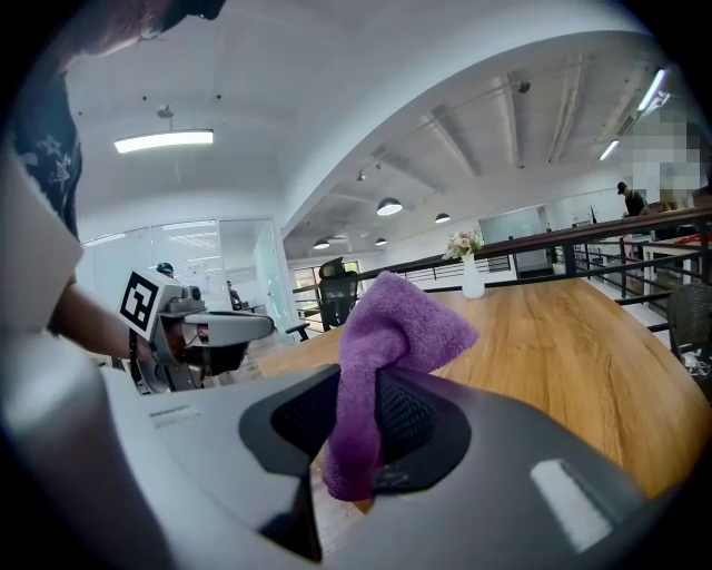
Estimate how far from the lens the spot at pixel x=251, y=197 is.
2576 mm
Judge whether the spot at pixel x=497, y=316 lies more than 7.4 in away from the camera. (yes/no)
yes
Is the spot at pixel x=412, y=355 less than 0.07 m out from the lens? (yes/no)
no
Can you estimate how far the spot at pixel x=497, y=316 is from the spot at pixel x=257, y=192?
3667 mm
